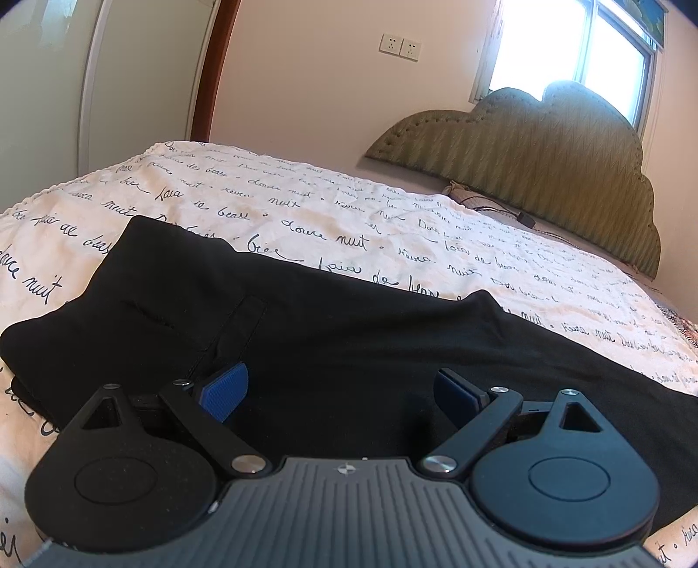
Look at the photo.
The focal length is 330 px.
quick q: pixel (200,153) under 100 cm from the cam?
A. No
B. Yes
B
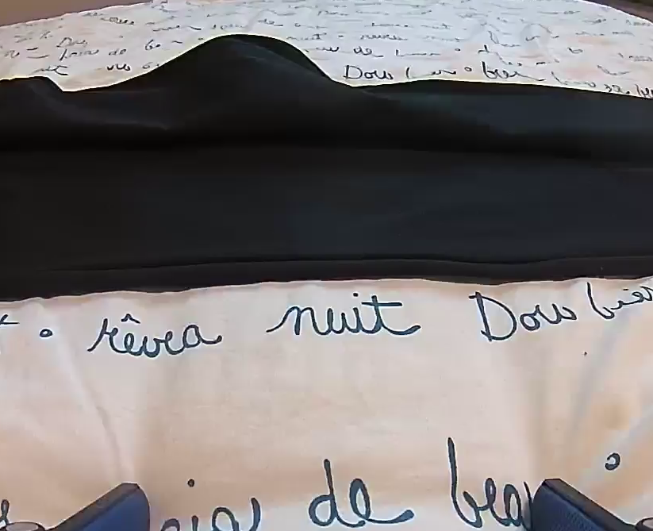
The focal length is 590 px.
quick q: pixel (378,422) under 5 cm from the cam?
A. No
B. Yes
A
